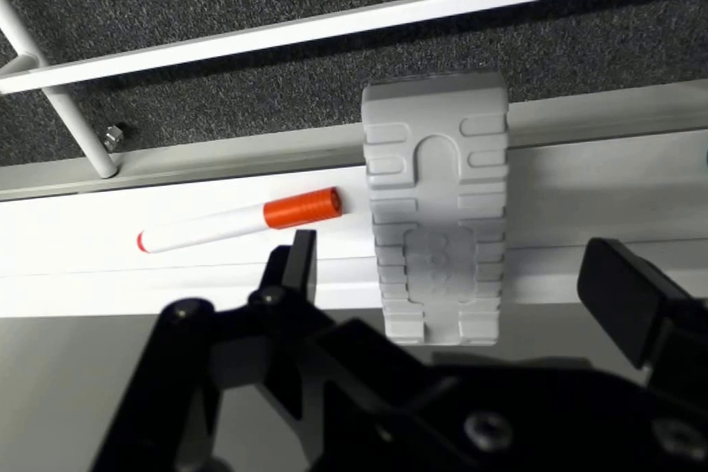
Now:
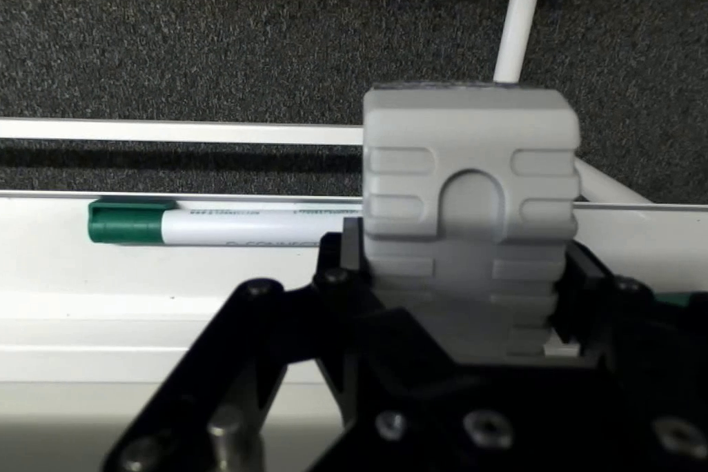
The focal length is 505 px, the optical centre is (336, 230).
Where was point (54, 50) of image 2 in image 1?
out of view
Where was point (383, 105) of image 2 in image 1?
moved
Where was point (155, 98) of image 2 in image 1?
out of view
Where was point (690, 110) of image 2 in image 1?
out of view
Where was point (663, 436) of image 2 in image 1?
on the gripper
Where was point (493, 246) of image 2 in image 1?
moved
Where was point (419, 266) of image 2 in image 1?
moved
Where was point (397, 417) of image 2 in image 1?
on the gripper
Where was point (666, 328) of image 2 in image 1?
on the gripper
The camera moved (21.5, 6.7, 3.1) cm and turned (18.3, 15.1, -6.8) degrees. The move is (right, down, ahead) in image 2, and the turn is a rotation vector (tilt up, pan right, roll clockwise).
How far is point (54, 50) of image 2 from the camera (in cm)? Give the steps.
Match in image 1: out of view, so can't triangulate
Estimated depth ~ 89.1 cm
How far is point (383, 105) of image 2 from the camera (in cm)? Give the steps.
Match in image 1: it moved, so can't triangulate
Estimated depth ~ 13.1 cm
